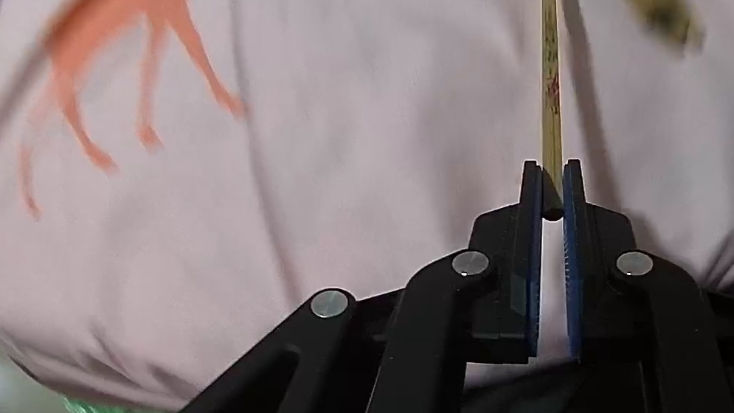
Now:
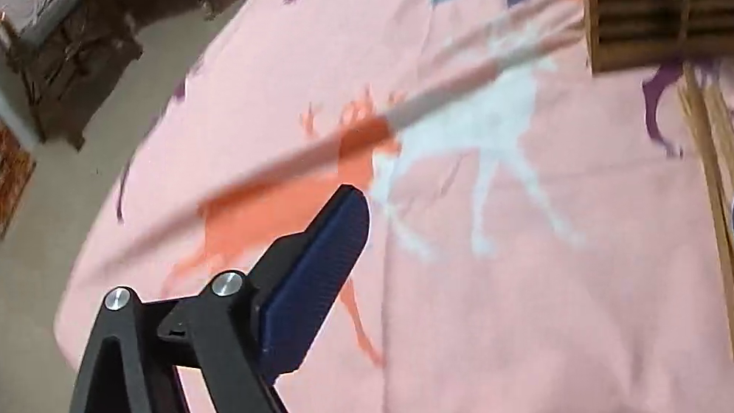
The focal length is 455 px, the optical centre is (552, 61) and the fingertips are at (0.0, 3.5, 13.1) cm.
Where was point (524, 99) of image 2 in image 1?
out of view
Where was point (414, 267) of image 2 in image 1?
out of view
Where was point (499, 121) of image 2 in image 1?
out of view
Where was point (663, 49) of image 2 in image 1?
out of view
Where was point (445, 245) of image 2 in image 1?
out of view
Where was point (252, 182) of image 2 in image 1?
out of view
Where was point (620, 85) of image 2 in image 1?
out of view
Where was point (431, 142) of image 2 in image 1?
out of view
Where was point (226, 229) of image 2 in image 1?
[72, 49]
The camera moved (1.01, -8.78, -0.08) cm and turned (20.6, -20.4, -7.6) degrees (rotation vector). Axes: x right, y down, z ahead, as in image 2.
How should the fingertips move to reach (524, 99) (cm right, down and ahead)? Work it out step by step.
Match in image 1: out of view, so can't triangulate
Depth ≈ 32.8 cm
Right of the camera = (x − centre x) × depth / focal length = (524 − 552) × 32.8 / 455 = -2.0 cm
Down from the camera = (y − centre y) × depth / focal length = (99 − 61) × 32.8 / 455 = 2.7 cm
Offset = (right, down, depth) − fingertips = (-2.0, 2.7, 32.8) − (0.0, 3.5, 13.1) = (-2.0, -0.8, 19.7) cm
If I closed now, would that point be between the fingertips? no
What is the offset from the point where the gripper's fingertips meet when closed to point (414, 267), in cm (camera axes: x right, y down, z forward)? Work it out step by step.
Match in image 1: out of view, so can't triangulate
Depth ≈ 23.1 cm
Right of the camera ≈ -7.8 cm
Down from the camera ≈ 11.7 cm
Offset = (right, down, depth) − fingertips = (-7.8, 11.7, 23.1) − (0.0, 3.5, 13.1) = (-7.8, 8.2, 10.0) cm
If I closed now, would that point be between the fingertips? no
